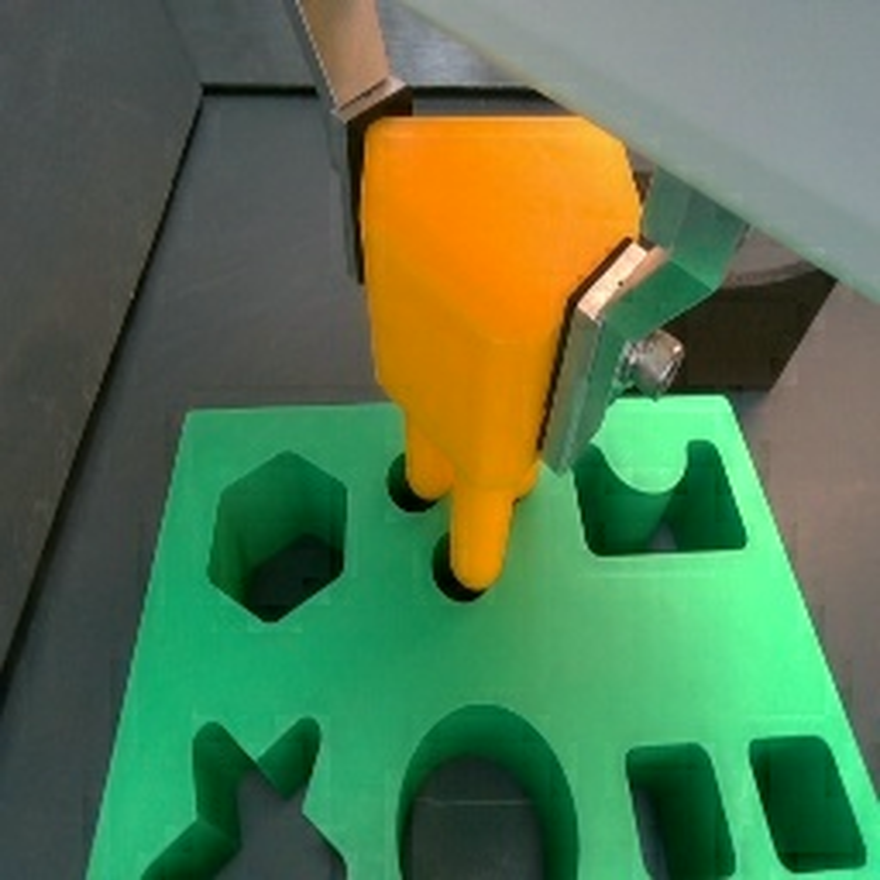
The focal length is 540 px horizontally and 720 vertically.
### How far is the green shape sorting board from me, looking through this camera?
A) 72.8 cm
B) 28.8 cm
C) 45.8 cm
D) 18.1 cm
D

